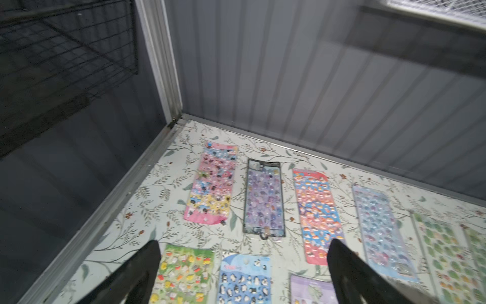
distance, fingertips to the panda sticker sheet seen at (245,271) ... 10.9 inches.
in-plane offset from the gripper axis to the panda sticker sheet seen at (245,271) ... 0.2 inches to the right, 9.7 inches down.
